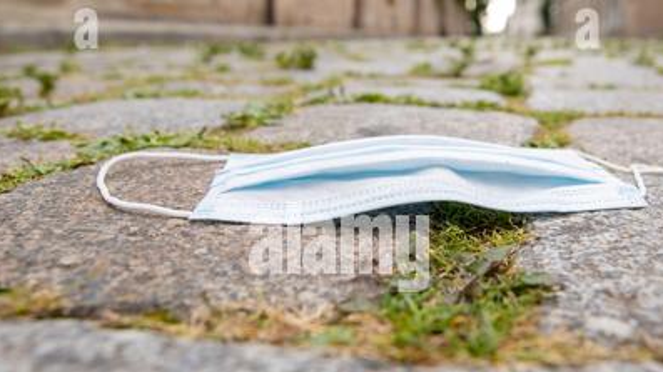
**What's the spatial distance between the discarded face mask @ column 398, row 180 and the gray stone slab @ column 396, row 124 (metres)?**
approx 0.161 metres

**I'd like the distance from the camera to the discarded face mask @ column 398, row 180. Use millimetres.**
It's 304 millimetres away.

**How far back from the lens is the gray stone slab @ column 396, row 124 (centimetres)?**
I'd say 45.7 centimetres.

